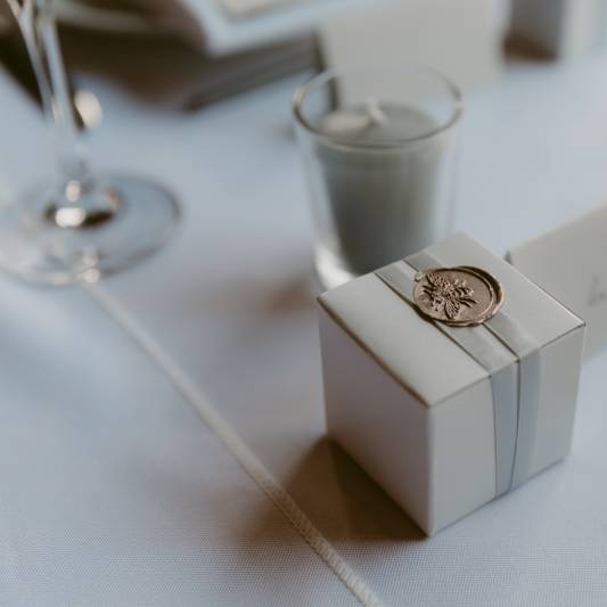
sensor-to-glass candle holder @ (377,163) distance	39.9 centimeters.
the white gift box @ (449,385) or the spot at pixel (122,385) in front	The white gift box @ (449,385).
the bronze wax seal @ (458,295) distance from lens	34.6 centimeters.
